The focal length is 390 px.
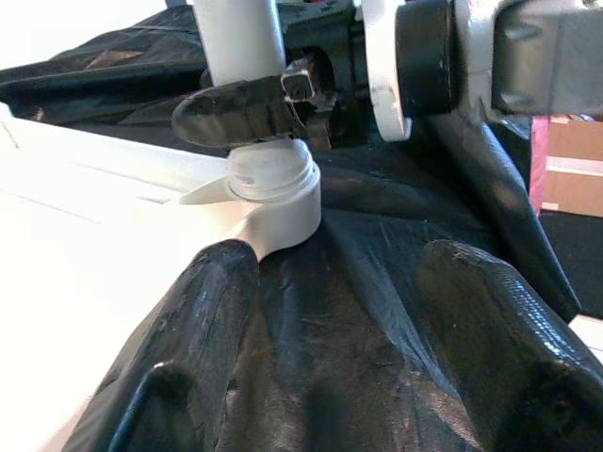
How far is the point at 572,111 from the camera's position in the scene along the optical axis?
0.463 ft

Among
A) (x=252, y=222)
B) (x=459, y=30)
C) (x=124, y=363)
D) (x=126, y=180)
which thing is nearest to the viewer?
(x=124, y=363)

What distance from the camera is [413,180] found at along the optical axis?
25.7cm

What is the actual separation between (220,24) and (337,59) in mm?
49

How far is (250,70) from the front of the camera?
0.527 feet

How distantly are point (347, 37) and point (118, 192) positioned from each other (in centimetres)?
18.9

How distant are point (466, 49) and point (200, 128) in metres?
0.112

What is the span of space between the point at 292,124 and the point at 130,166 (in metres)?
0.157

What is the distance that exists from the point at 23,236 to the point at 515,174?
303mm

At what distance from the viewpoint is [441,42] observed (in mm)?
138

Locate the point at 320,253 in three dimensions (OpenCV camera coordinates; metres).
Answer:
(0.009, 0.017, 0.220)

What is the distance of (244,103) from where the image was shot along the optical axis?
0.159 m

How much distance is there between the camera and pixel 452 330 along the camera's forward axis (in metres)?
0.084

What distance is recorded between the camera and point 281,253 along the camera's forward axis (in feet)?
0.728

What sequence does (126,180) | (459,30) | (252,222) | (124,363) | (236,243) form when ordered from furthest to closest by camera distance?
(126,180), (252,222), (459,30), (236,243), (124,363)

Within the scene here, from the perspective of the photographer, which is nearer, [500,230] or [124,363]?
[124,363]

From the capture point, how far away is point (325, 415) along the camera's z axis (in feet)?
0.514

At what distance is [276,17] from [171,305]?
135 millimetres

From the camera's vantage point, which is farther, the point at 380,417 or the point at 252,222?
the point at 252,222

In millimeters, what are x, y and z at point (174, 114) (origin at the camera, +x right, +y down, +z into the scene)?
(-59, -50, 174)

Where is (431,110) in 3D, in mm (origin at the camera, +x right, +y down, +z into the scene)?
(50, -46, 153)

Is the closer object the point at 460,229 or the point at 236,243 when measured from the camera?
the point at 236,243

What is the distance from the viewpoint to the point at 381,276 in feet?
0.666
